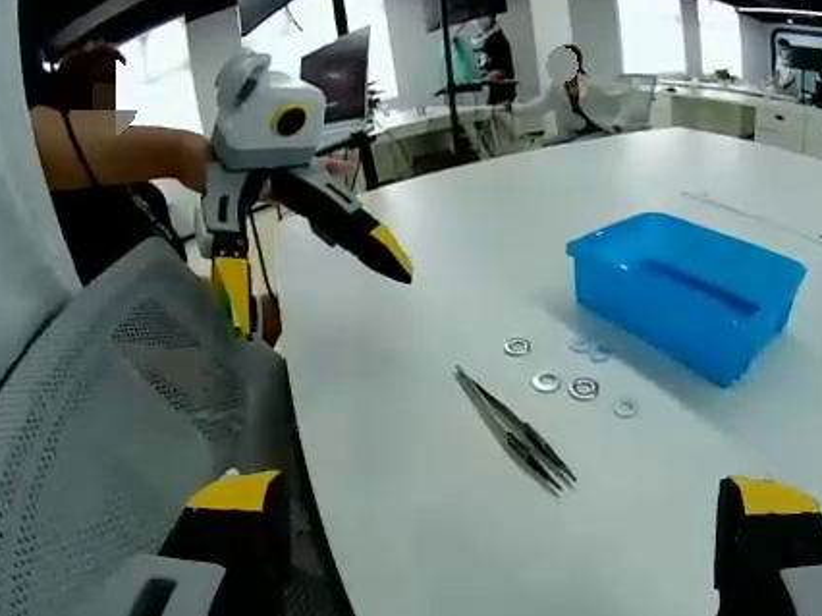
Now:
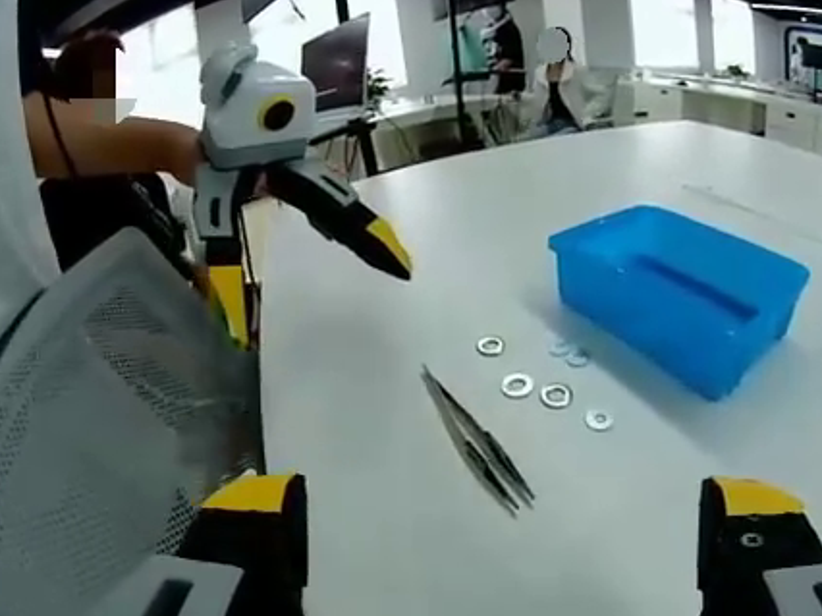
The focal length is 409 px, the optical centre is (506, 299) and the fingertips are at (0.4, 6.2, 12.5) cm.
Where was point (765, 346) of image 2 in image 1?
[766, 338]
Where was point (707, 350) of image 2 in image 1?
[715, 343]
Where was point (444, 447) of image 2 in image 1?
[484, 439]
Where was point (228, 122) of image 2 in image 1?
[242, 125]
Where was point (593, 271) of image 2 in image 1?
[605, 274]
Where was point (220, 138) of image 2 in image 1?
[233, 140]
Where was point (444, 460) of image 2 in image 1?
[484, 452]
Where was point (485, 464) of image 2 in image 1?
[527, 452]
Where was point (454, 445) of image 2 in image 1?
[494, 436]
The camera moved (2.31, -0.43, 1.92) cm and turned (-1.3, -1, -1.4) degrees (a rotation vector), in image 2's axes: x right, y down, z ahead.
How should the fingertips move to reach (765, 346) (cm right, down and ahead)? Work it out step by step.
In image 1: (766, 338)
Lens distortion: too large to triangulate
Depth by eye ≈ 23.3 cm
Right of the camera ≈ 17.2 cm
Down from the camera ≈ 3.1 cm
From the fingertips = (right, down, depth) - fingertips = (17.2, 3.1, 23.3) - (0.4, 6.2, 12.5) = (16.8, -3.1, 10.8) cm
Between the fingers? no
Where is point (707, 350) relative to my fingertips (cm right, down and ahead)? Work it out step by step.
In image 1: (715, 343)
Lens distortion: too large to triangulate
Depth by eye ≈ 20.9 cm
Right of the camera ≈ 11.2 cm
Down from the camera ≈ 2.9 cm
From the fingertips = (right, down, depth) - fingertips = (11.2, 2.9, 20.9) - (0.4, 6.2, 12.5) = (10.8, -3.3, 8.4) cm
Between the fingers? no
